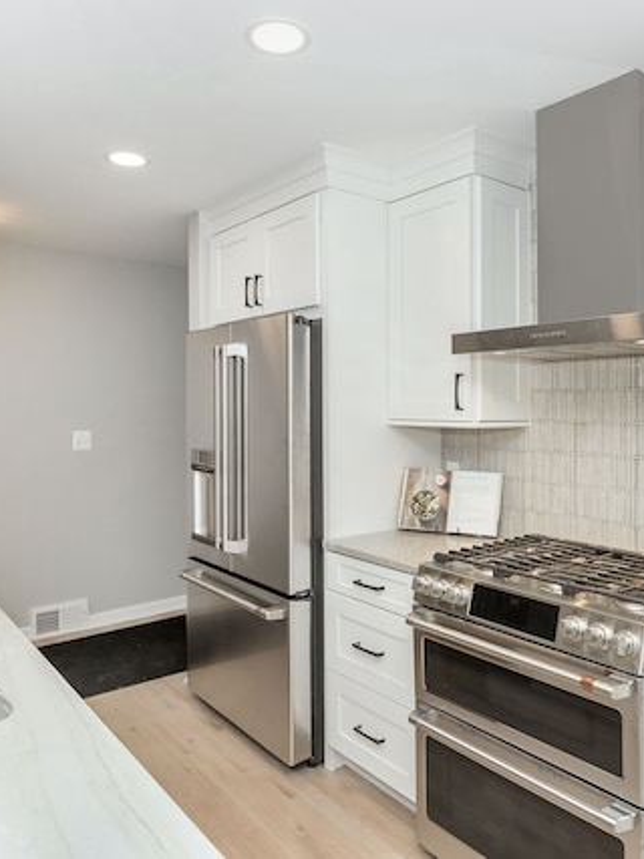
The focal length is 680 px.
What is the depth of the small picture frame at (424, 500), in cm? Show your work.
Endpoints: (424, 467), (424, 532)
True span: about 26.3 cm
Span in the image = 532 - 467 = 65 px
Distance = focal length * true span / span in the image = 680 * 26.3 / 65 = 275.1 cm
